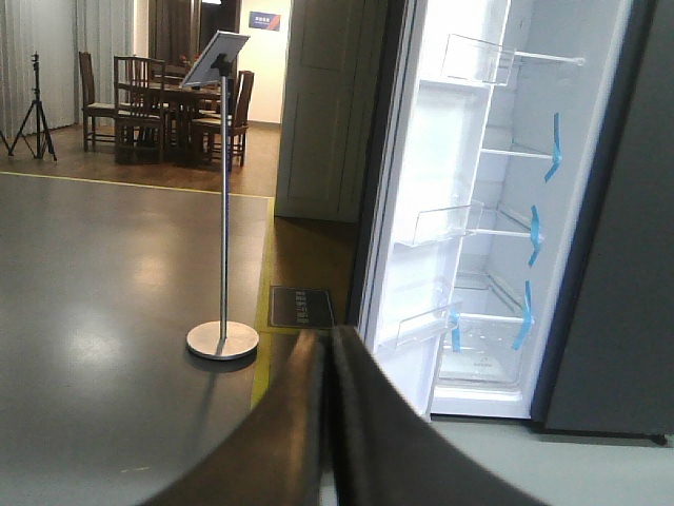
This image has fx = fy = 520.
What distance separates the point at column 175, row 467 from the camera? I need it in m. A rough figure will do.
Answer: 1.37 metres
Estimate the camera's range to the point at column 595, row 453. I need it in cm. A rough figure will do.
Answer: 161 centimetres
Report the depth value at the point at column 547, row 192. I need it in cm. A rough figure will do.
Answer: 165 centimetres
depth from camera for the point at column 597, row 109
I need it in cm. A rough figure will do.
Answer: 145 centimetres
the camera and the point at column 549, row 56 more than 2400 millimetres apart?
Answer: No
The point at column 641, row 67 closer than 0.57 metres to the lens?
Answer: No
